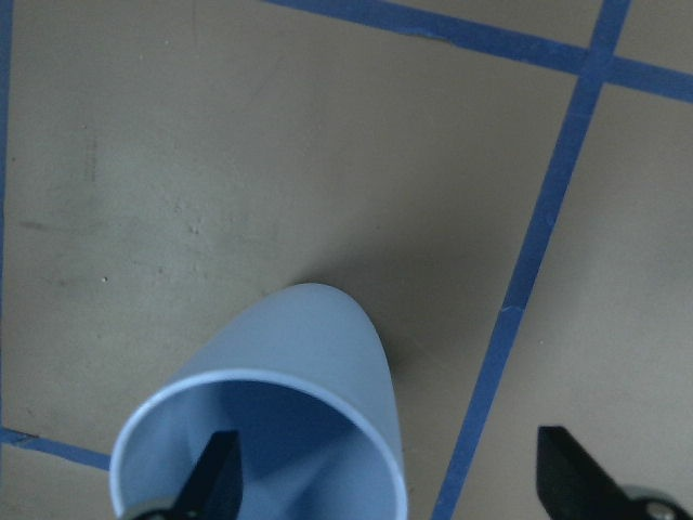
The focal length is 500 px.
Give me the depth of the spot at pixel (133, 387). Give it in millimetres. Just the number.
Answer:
247
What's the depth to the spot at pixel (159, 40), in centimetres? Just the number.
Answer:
20.0
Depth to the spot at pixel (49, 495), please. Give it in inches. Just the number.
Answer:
10.7
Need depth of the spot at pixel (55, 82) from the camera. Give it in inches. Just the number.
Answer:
8.2
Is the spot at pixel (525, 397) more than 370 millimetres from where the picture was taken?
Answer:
nope
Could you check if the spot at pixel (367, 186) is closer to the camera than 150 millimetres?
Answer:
nope
